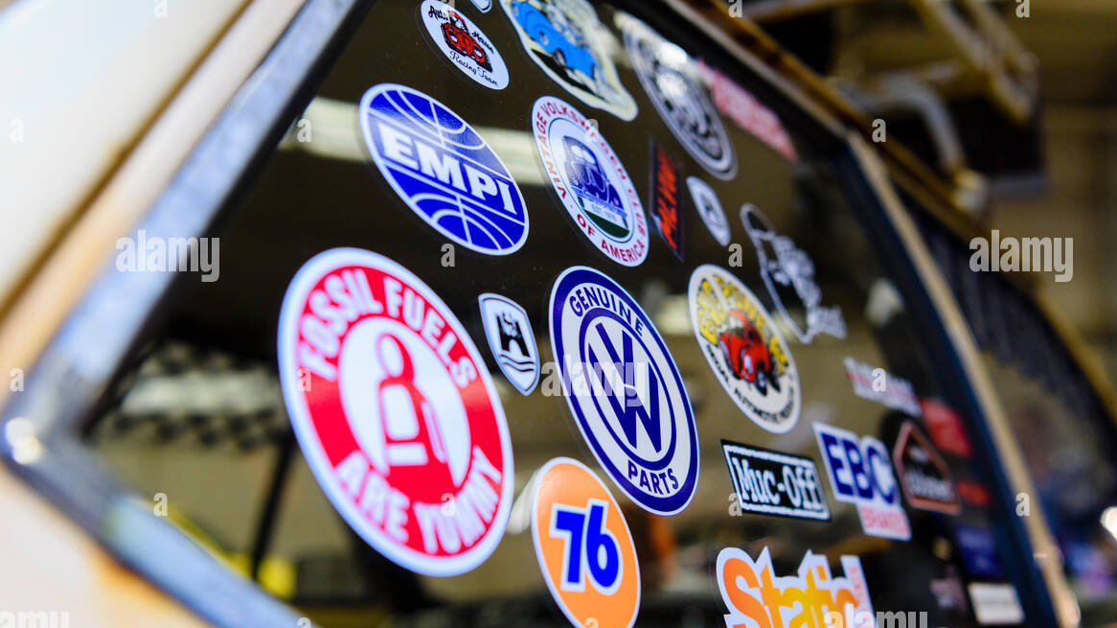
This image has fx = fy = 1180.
How far does the black and white sticker near column 775, row 482 lie from the point of view of this shot?
Answer: approx. 55.5 centimetres
